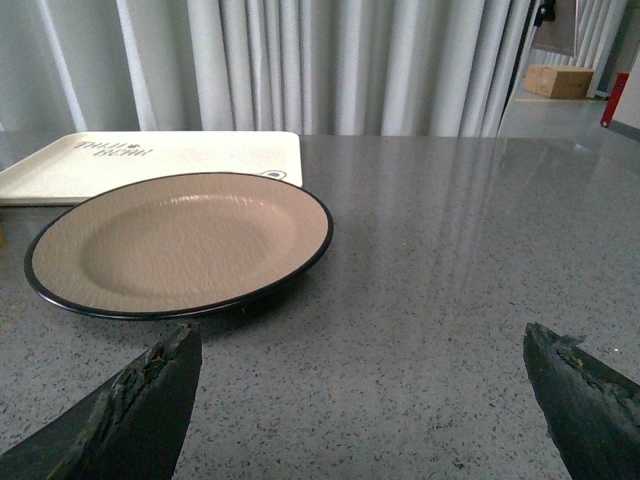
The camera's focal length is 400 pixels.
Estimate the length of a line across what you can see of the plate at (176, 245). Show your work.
Physical size: about 20.8 cm
Edges: (25, 265), (332, 227)
Size in pixels = sqrt((332 - 25)^2 + (265 - 227)^2) = 309 px
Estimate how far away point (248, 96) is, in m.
0.685
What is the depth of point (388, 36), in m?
0.669
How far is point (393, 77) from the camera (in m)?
0.691
